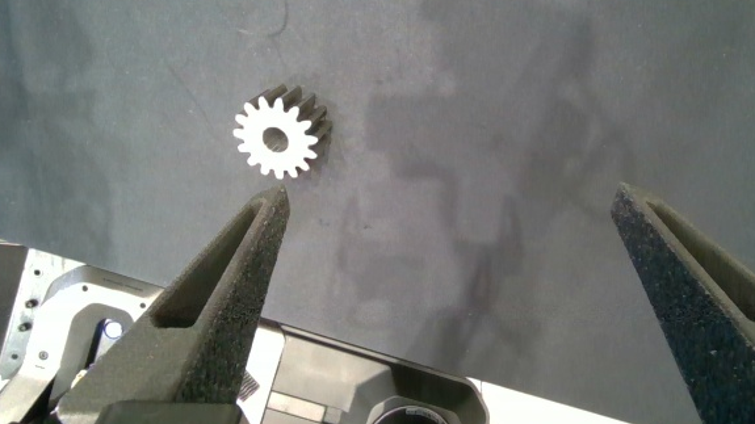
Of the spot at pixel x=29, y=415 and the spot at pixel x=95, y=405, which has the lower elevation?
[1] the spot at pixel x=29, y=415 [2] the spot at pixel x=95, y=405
[1] the spot at pixel x=29, y=415
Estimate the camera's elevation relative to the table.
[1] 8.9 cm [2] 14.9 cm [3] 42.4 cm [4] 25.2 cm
[4] 25.2 cm
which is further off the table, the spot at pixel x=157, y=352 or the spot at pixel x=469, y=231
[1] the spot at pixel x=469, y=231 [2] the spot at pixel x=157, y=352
[2] the spot at pixel x=157, y=352
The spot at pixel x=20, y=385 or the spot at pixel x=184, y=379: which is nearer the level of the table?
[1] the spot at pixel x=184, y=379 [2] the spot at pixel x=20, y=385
[2] the spot at pixel x=20, y=385
